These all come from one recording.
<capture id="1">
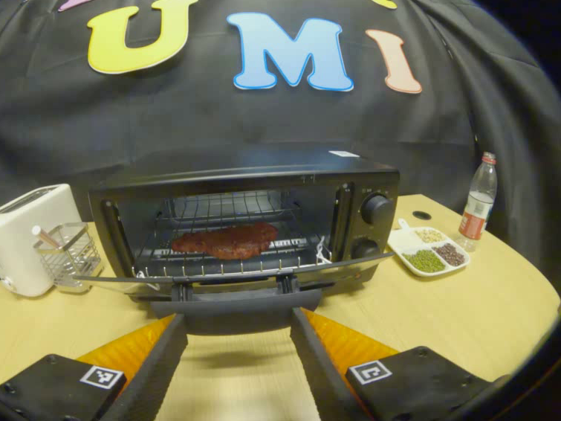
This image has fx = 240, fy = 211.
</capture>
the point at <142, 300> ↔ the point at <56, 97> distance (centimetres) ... 67
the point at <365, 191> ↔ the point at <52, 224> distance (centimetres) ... 54
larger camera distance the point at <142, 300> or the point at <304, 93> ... point at <304, 93>
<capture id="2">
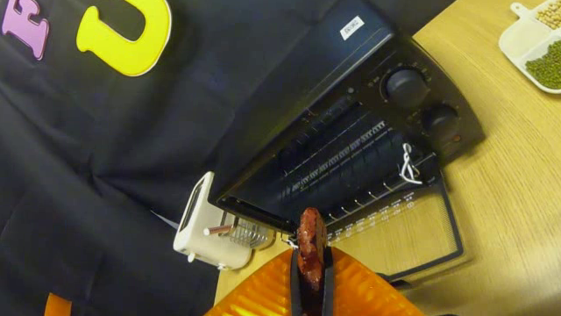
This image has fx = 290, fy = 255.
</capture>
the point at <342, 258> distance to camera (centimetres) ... 12
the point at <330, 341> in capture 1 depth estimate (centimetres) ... 11
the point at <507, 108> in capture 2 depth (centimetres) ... 24
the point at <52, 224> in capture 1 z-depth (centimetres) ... 30
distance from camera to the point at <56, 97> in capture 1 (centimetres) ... 36
